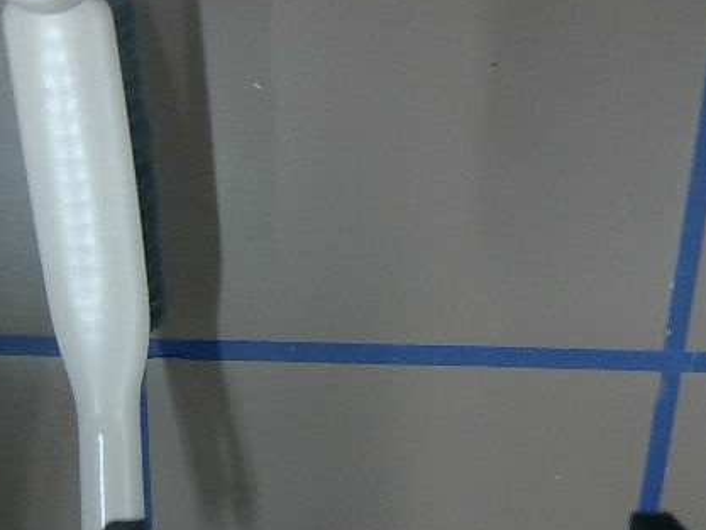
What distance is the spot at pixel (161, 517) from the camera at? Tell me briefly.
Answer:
Approximately 38.0 cm.
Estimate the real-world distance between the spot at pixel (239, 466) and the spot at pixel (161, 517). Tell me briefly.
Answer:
4.8 cm
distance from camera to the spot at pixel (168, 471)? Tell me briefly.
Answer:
37.2 cm, roughly.
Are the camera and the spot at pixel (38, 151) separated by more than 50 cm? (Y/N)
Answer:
N.
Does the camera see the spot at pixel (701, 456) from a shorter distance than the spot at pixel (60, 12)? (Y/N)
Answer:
N.
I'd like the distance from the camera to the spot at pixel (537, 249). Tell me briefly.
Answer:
About 34.3 cm.
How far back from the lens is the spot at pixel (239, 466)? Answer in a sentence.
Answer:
It's 37.2 cm away.
